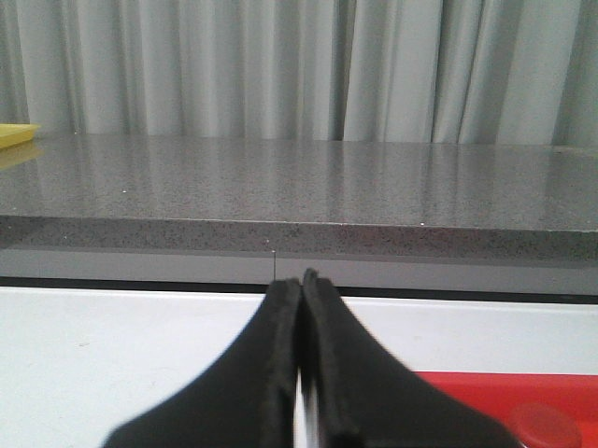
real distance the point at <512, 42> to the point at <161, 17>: 847 mm
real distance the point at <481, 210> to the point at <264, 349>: 581 mm
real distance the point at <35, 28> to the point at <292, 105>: 630 mm
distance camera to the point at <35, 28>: 1085 mm
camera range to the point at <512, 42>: 1121 mm
